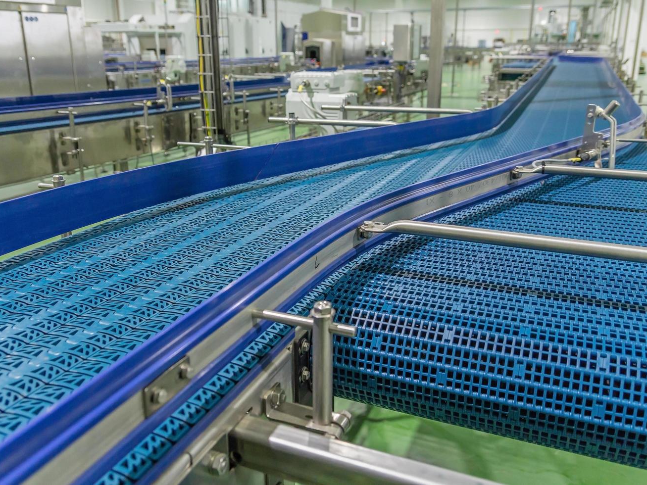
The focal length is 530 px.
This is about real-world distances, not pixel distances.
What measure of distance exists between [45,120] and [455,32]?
34.9ft

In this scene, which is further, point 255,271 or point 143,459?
point 255,271

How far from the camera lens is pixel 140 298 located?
996mm

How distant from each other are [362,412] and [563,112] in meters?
2.66

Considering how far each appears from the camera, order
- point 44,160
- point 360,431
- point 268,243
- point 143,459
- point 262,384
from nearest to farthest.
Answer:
point 143,459 < point 262,384 < point 268,243 < point 360,431 < point 44,160

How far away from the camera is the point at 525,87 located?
15.5 ft

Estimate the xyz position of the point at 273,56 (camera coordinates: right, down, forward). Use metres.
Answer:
(-0.99, -3.66, 10.43)

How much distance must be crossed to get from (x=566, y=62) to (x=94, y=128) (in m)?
7.40

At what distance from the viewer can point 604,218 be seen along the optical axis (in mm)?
1674

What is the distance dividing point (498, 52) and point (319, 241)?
12.0 metres

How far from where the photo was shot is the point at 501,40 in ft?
74.5

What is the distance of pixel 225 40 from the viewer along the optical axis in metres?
9.88

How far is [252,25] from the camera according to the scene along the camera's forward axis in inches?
416

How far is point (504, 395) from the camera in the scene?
100 centimetres

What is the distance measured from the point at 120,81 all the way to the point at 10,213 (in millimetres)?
6467

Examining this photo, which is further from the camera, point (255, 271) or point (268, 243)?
point (268, 243)

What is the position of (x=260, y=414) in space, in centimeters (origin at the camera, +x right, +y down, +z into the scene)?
(-10, 29, 88)

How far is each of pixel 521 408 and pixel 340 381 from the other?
36 centimetres

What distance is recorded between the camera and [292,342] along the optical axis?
39.3 inches

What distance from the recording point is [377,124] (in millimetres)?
2910

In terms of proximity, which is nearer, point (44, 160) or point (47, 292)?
point (47, 292)

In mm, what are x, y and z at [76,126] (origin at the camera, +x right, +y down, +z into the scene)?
(-1646, -770, 3507)

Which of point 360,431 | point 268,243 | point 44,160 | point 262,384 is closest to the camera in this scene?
point 262,384
